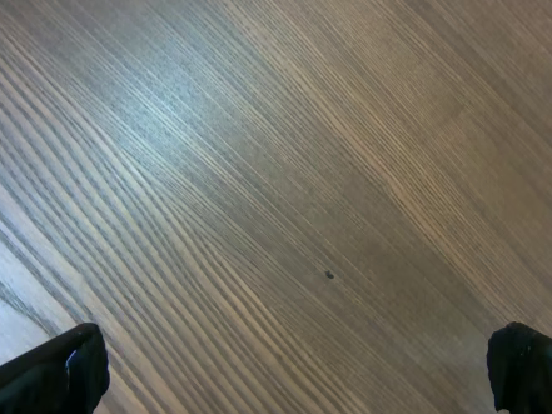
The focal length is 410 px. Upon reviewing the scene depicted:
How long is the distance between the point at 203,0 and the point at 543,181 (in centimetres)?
30.7

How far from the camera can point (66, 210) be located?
0.893 feet

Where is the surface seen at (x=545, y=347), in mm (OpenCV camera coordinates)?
(53, 28, 76)

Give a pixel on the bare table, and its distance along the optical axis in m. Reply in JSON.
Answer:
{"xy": [278, 163], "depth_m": 0.294}

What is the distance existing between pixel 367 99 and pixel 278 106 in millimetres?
70

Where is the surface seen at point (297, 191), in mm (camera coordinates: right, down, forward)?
(16, -11, 294)

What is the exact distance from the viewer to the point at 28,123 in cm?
27.4

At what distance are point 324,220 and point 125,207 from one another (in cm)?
13.6

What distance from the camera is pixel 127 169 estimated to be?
28.0cm

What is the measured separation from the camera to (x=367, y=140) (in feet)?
0.999

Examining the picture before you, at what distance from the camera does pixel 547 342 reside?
0.077 metres

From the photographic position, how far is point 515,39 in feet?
1.090

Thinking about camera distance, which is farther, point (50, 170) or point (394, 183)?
point (394, 183)

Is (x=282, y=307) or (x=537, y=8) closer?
(x=282, y=307)

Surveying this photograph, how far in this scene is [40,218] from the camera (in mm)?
270

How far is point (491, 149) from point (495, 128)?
19mm

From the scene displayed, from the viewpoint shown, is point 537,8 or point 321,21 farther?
point 537,8

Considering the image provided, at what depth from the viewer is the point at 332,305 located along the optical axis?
28.9cm
